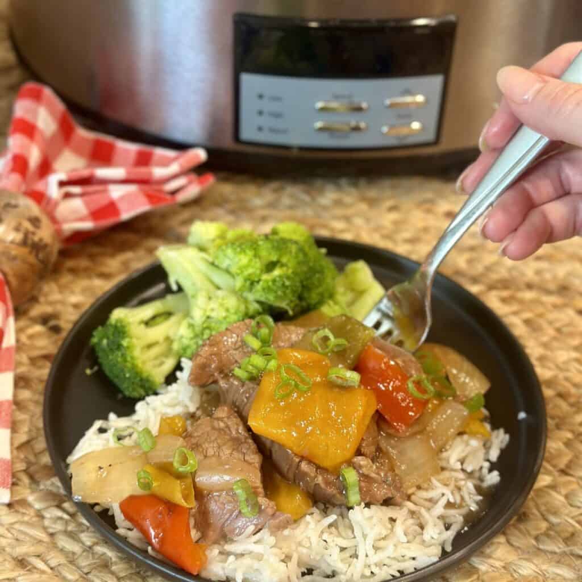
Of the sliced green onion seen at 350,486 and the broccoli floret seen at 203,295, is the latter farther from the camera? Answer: Yes
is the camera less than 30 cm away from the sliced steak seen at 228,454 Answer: No
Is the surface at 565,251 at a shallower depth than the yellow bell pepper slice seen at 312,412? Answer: No
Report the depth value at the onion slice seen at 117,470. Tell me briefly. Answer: Close to 50.6 cm.
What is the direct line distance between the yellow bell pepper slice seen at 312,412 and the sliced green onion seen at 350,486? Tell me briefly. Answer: 3.5 cm
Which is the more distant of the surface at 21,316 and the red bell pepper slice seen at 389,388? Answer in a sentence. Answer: I'd go with the surface at 21,316.
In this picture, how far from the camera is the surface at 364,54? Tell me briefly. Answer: Roughly 64.5 cm from the viewpoint.
